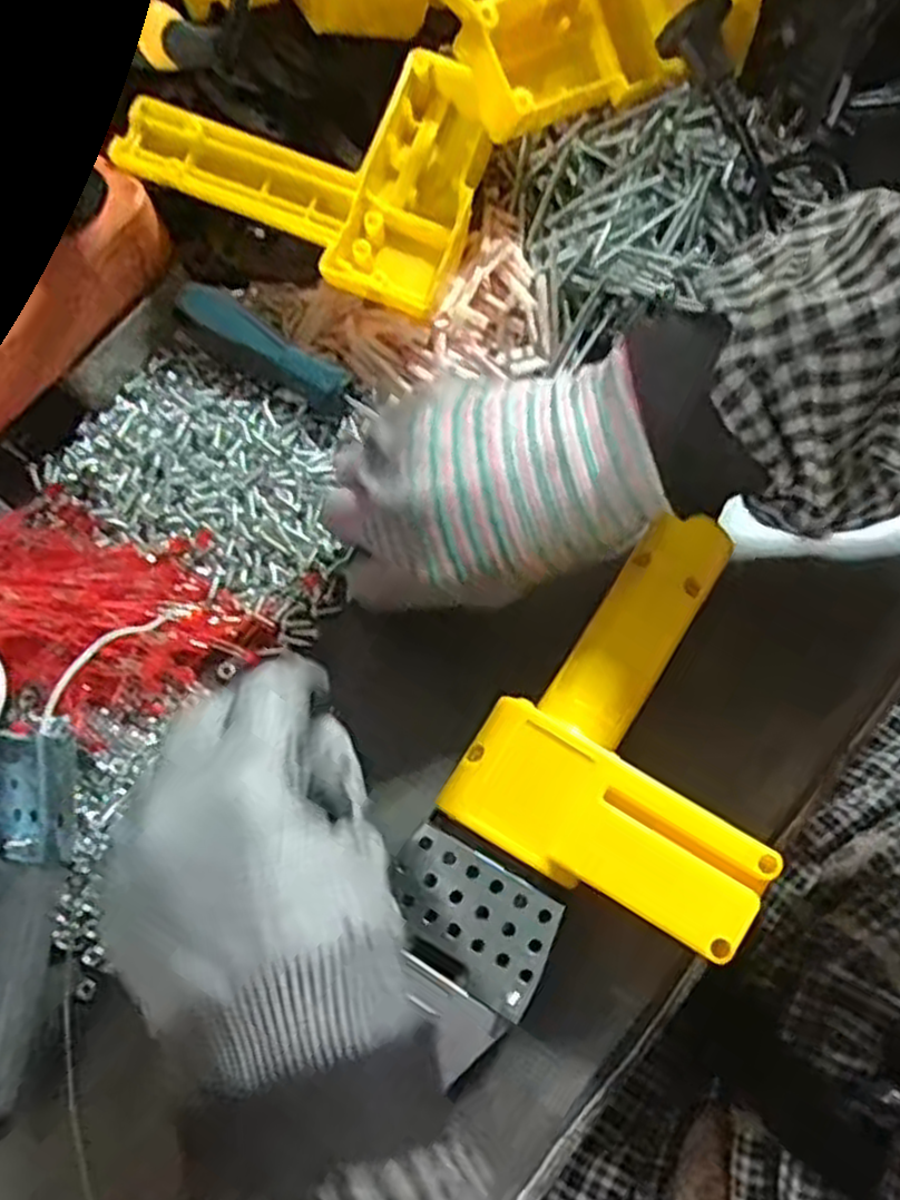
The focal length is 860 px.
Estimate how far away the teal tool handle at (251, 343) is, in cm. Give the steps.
Edges: (181, 290), (340, 398)
Actual span ≈ 8.3 cm
Span in the image = √((340 − 181)² + (398 − 290)²) = 192 px
Depth = focal length × actual span ÷ span in the image = 860 × 8.3 ÷ 192 = 37.2 cm
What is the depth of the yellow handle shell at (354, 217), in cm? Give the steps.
Edges: (137, 97), (460, 259)
Actual span ≈ 16.0 cm
Span in the image = √((460 − 137)² + (259 − 97)²) = 361 px
Depth = focal length × actual span ÷ span in the image = 860 × 16.0 ÷ 361 = 38.1 cm
